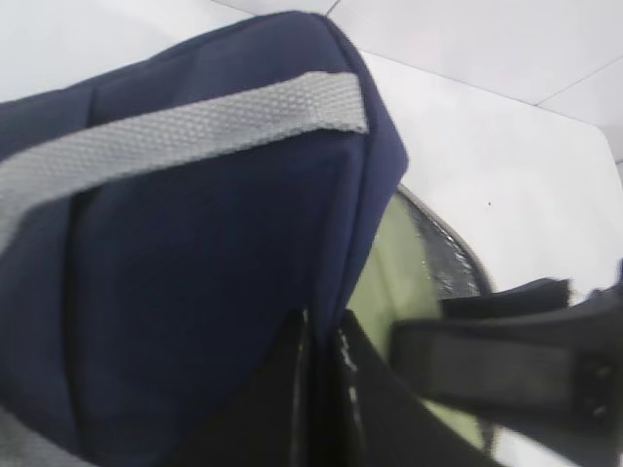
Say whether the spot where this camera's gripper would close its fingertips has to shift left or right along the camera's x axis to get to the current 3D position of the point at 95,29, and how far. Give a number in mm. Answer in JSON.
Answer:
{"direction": "left", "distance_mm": 175}

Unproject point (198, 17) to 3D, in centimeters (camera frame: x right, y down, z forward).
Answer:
(-10.5, -18.5, 44.5)

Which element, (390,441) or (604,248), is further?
(604,248)

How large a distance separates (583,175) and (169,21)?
0.617 meters

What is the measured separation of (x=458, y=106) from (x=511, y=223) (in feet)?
0.526

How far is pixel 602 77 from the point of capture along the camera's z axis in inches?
25.27

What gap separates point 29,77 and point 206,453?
363 mm

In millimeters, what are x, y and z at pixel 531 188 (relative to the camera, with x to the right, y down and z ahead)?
(290, -39, 637)

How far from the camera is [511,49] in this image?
1.863 feet

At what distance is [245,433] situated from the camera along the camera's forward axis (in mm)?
68

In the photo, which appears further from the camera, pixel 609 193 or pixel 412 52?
pixel 609 193

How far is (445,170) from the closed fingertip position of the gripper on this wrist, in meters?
0.468

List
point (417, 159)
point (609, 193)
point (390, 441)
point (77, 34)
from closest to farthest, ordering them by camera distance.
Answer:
point (390, 441) → point (77, 34) → point (417, 159) → point (609, 193)

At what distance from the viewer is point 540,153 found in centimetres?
67.8

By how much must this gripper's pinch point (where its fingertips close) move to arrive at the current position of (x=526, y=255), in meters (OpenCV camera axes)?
(0.258, 0.014, 0.465)

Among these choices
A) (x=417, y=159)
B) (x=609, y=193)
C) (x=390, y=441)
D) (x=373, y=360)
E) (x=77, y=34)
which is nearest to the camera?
(x=390, y=441)

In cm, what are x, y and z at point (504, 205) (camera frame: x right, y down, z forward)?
(23.8, -1.5, 59.3)

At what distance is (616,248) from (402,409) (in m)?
0.762

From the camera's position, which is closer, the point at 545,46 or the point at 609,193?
the point at 545,46

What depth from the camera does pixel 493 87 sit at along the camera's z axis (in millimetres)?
645

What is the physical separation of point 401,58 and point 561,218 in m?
0.309

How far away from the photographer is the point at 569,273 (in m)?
0.621

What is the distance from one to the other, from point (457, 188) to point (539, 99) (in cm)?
24.2

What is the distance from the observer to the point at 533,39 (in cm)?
55.3

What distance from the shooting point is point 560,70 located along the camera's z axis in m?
0.618

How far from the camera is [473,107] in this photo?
627 millimetres

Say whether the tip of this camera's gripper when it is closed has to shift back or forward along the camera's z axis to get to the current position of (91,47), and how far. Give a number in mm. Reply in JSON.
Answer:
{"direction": "forward", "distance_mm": 259}
